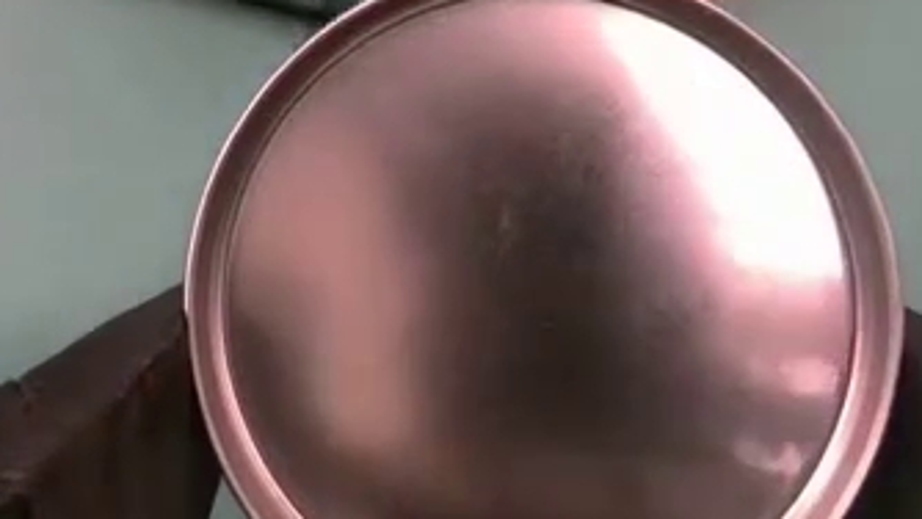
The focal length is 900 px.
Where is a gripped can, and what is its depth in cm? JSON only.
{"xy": [545, 296], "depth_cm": 8.3}
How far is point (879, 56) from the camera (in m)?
0.280
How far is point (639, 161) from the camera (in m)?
0.085
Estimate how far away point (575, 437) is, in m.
0.080
